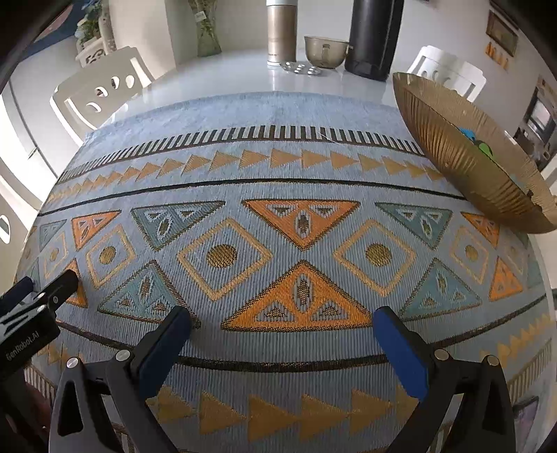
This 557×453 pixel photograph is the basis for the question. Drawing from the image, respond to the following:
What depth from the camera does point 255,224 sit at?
0.137 meters

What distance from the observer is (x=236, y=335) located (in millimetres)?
104

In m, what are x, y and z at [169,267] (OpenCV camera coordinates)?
(-0.070, 0.013, 0.122)

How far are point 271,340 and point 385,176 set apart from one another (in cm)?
15.6

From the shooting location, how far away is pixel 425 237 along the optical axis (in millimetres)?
133

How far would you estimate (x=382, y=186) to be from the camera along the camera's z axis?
0.157 metres

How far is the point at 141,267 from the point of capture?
122 mm

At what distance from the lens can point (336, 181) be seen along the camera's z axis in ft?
0.517

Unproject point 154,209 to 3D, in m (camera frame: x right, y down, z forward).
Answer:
(-0.098, -0.029, 0.146)

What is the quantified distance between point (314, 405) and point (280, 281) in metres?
0.071

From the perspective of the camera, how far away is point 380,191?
15.3 centimetres

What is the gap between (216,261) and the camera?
0.409 ft

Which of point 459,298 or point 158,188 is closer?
point 459,298

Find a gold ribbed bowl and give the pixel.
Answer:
(463,153)

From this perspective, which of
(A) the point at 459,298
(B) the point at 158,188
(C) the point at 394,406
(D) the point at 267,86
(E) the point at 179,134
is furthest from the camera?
(D) the point at 267,86

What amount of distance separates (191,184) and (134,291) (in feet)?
0.304

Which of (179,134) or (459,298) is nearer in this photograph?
(459,298)

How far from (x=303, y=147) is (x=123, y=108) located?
42.9 cm
